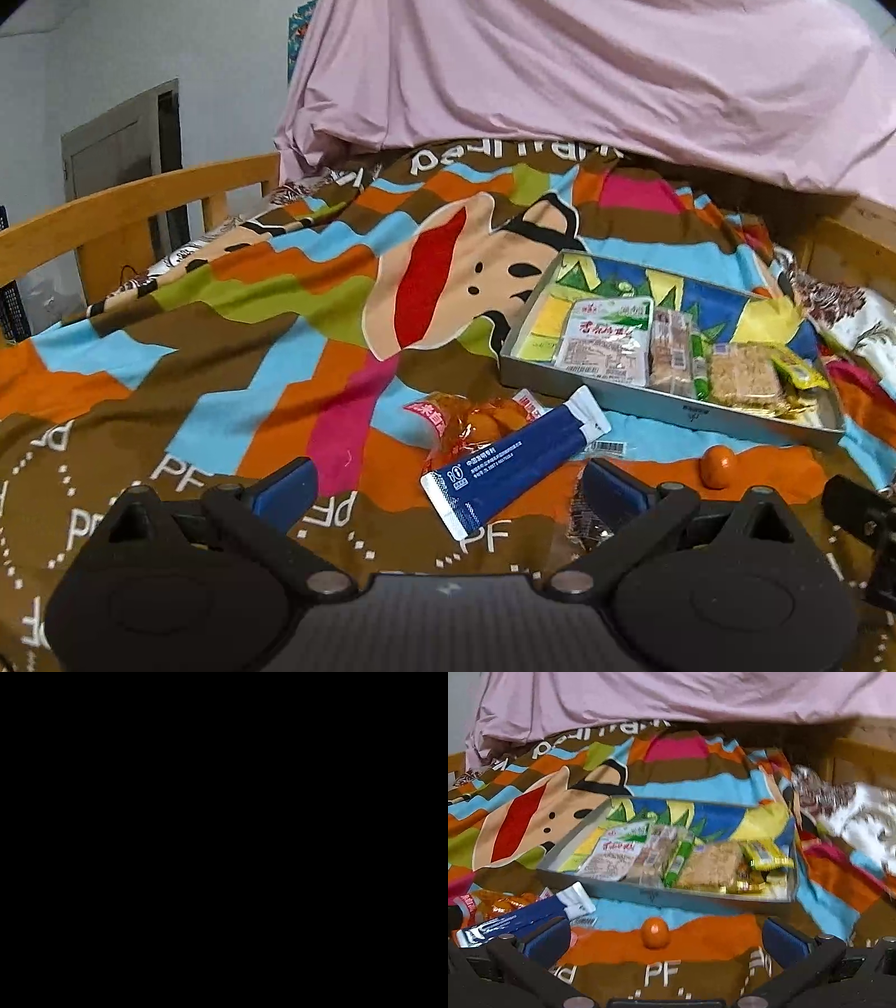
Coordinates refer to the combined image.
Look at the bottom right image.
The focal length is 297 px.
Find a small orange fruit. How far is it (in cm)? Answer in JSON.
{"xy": [655, 932], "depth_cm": 29.4}
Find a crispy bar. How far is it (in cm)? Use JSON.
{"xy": [713, 868], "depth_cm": 37.8}
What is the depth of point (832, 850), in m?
0.35
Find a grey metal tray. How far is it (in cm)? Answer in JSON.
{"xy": [663, 898], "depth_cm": 34.7}
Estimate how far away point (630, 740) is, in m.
0.68
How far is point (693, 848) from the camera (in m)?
0.44
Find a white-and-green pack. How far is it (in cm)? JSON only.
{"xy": [620, 848], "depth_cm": 46.4}
